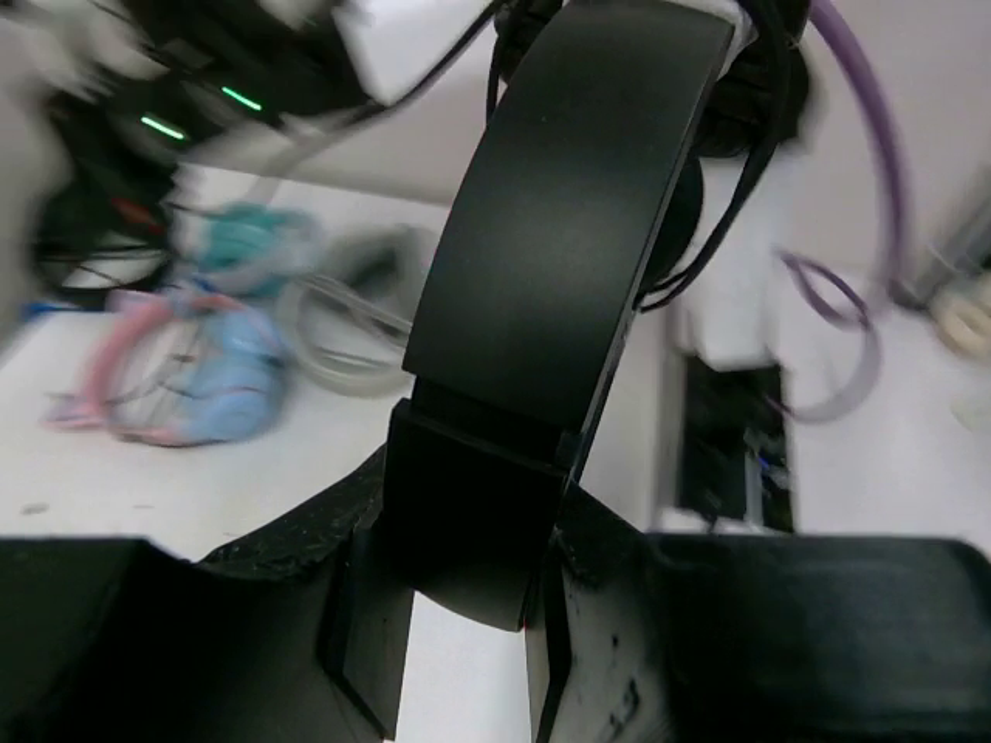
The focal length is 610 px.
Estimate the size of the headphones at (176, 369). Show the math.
Actual size ≈ 20.4 cm
Opposite edges: (92, 362), (285, 378)
Size in pixels = √((285 − 92)² + (378 − 362)²) = 194 px
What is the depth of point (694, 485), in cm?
57.7
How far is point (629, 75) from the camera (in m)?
0.079
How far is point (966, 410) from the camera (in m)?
0.654
